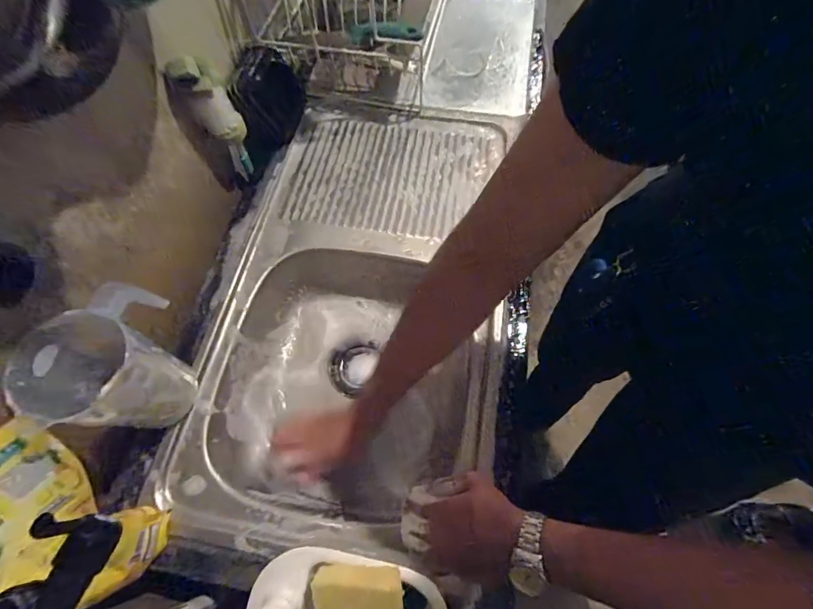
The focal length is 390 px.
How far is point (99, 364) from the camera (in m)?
0.40
